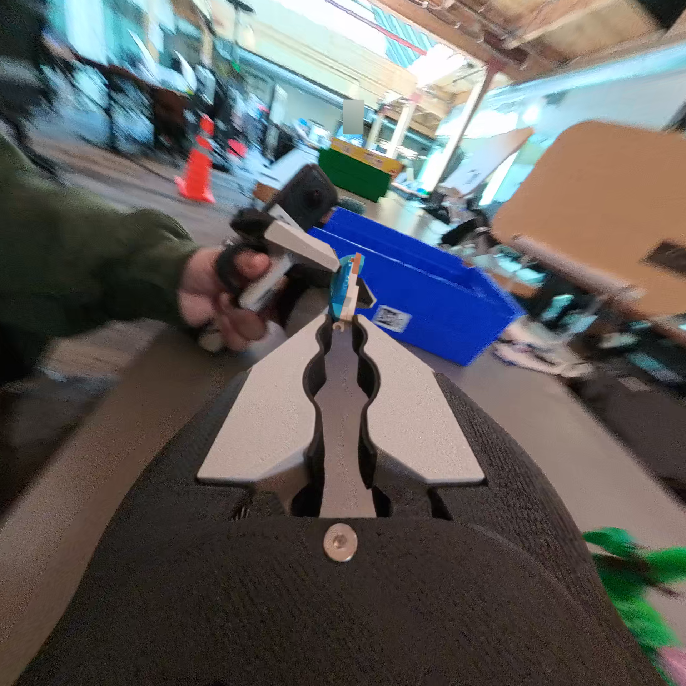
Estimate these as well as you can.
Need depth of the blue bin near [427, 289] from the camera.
351 mm or so.

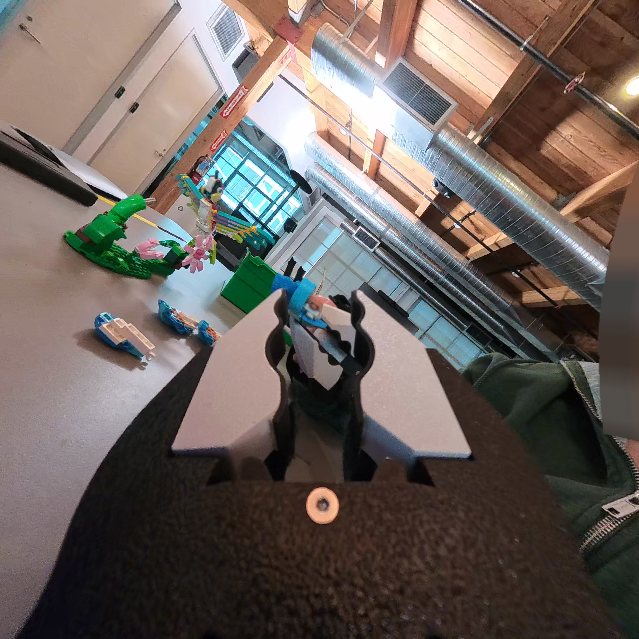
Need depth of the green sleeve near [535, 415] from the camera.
283 mm or so.

